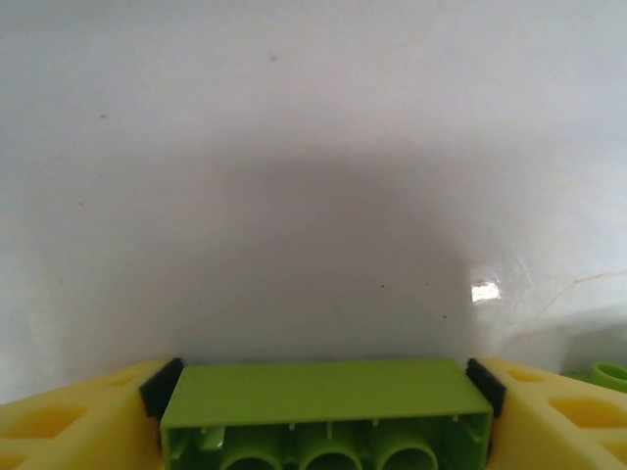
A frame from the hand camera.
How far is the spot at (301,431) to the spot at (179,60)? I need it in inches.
3 inches
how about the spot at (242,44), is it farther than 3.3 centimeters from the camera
yep
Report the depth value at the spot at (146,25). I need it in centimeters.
7 centimeters
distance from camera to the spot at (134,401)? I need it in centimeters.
7 centimeters
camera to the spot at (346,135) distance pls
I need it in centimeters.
8 centimeters
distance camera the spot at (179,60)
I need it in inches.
3 inches
